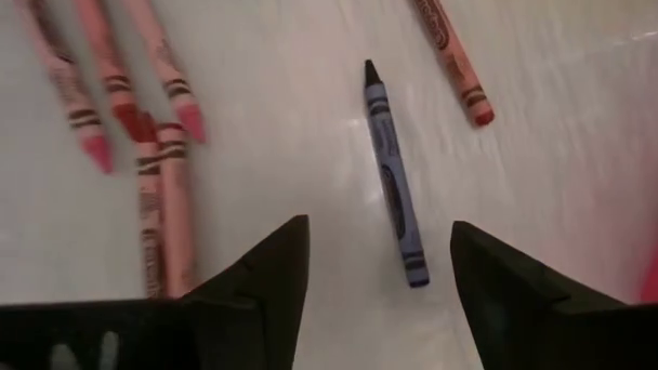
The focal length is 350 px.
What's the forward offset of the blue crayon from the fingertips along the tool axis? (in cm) Approx. 5.0cm.
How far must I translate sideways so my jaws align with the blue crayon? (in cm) 0.8cm to the right to line up with the blue crayon.
